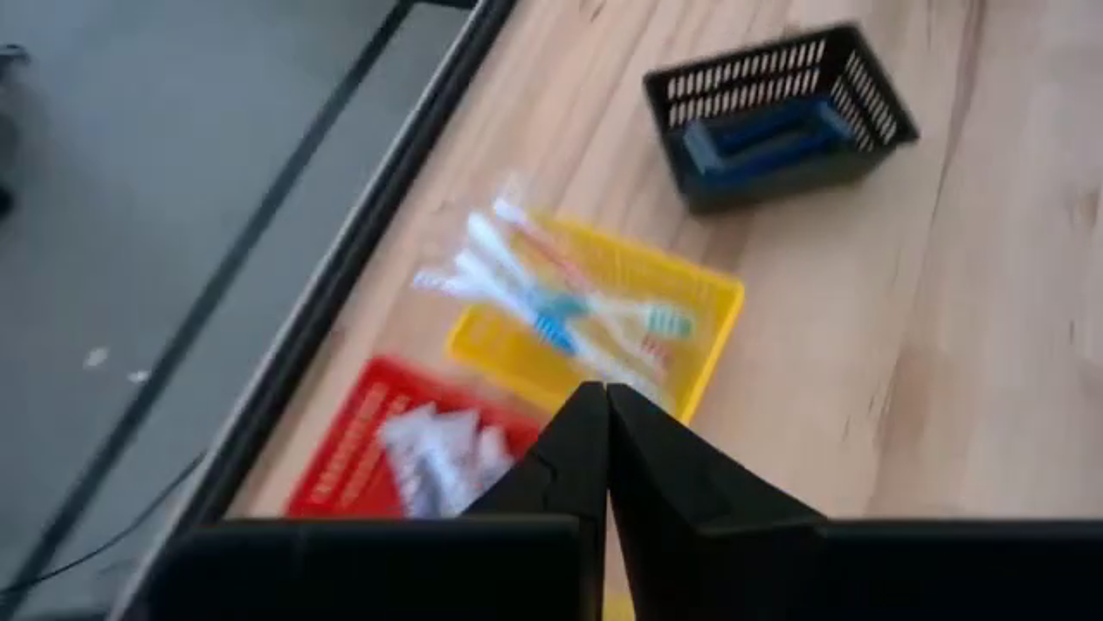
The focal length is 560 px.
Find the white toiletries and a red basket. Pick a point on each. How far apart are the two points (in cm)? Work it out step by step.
White toiletries: pixel (436, 457), depth ~ 35.2 cm
Red basket: pixel (336, 470), depth ~ 34.9 cm
Gap in the image plane ~ 6.2 cm
Depth gap = 35.2 - 34.9 = 0.3 cm
Distance = sqrt(gap in the image plane**2 + depth gap**2) = sqrt(6.2**2 + 0.3**2) = 6.2 cm
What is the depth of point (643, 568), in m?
0.078
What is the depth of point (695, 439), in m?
0.080
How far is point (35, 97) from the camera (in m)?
2.056
